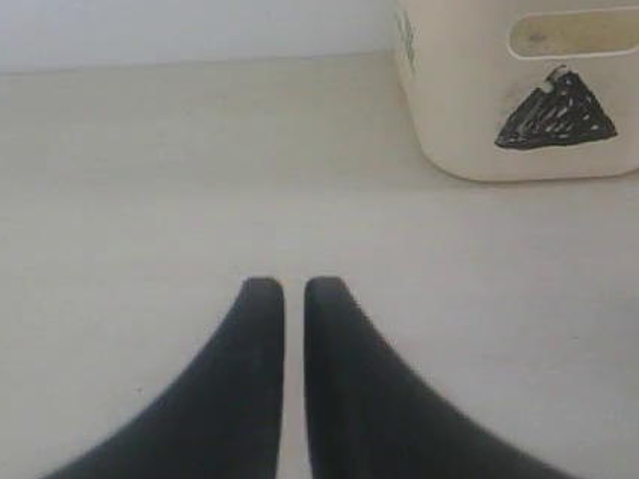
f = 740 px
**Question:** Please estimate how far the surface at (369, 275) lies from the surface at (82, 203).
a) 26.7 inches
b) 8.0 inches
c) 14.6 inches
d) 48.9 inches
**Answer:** b)

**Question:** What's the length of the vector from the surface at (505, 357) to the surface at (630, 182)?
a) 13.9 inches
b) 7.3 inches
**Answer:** b)

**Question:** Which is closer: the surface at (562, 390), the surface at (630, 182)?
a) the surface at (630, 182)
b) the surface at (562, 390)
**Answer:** b)

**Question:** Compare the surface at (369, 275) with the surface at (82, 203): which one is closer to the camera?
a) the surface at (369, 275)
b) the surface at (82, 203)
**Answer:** a)

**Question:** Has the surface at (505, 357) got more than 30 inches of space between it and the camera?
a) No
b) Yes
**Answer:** a)

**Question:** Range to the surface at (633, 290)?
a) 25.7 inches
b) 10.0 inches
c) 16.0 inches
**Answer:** c)

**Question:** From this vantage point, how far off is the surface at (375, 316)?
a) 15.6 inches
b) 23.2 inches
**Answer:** a)

